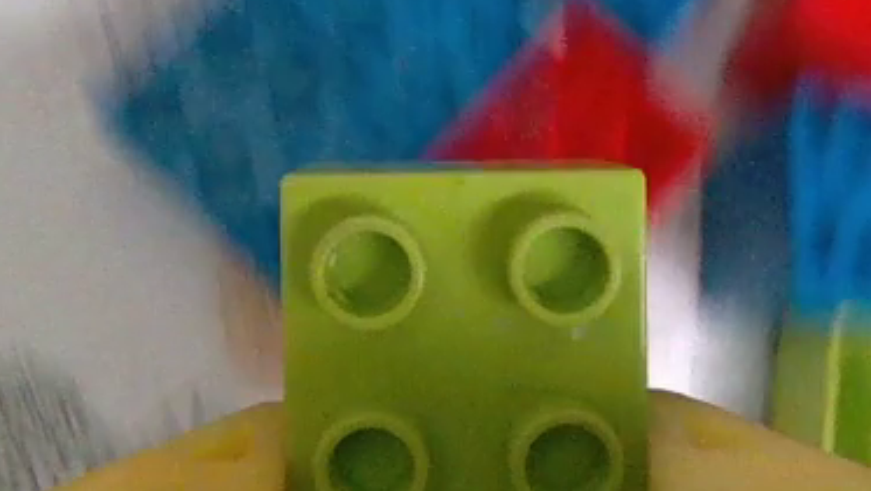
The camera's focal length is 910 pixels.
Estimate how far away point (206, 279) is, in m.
0.16
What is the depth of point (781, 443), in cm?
7.8
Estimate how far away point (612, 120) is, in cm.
15.3
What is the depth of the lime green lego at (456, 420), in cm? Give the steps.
True size ≈ 3.1 cm
Endpoints: (288, 420), (647, 420)
Size in the image = 647 - 288 = 359 px
Depth = focal length · true size / size in the image = 910 · 3.1 / 359 = 7.9 cm
